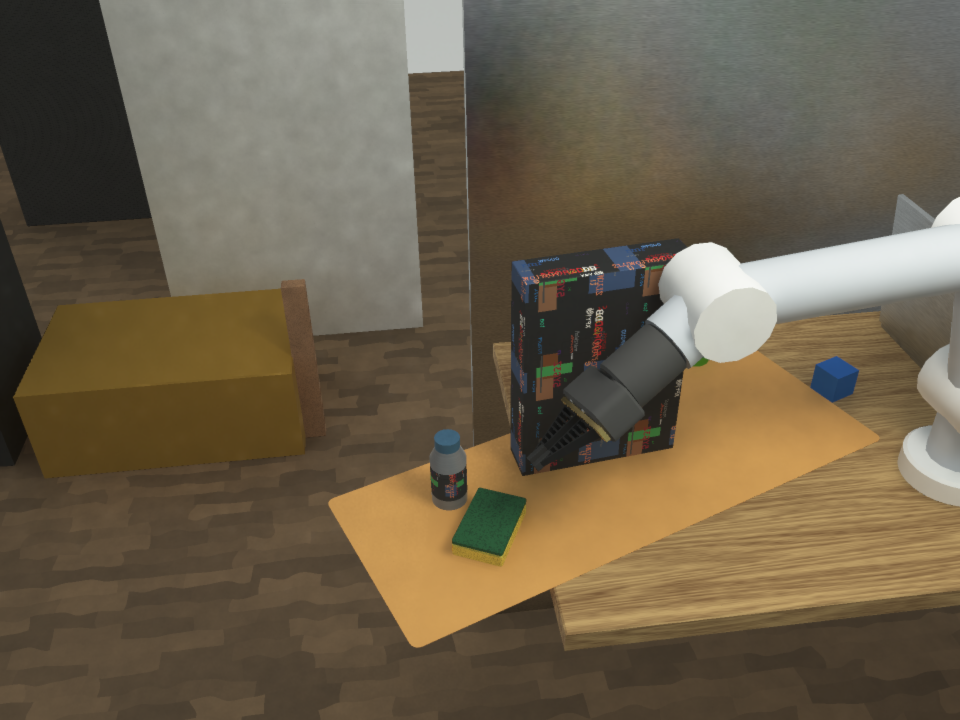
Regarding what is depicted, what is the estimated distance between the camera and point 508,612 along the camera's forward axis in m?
2.10

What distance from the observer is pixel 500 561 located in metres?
1.02

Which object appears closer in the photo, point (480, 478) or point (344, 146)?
point (480, 478)

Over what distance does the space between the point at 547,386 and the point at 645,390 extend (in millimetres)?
152

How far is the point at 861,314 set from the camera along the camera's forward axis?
1.45 metres

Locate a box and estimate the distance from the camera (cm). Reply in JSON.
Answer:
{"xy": [581, 333], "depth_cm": 104.4}

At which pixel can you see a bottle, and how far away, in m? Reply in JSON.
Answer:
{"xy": [448, 471], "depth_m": 1.064}

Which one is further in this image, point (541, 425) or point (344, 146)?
point (344, 146)

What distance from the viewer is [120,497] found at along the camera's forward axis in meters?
2.43

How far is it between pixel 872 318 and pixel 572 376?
63.1 centimetres

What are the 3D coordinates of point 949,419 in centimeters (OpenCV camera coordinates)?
(54.6, 6.9, 105.9)

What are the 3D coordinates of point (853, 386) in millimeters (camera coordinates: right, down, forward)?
(520, 37, 1268)

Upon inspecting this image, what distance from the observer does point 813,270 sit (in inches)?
37.03

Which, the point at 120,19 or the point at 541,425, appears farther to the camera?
the point at 120,19

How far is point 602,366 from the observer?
0.97 metres

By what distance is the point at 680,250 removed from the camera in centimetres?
104.5

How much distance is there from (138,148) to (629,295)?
2.04m

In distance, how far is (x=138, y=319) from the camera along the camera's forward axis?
8.603 ft

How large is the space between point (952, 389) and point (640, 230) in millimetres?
639
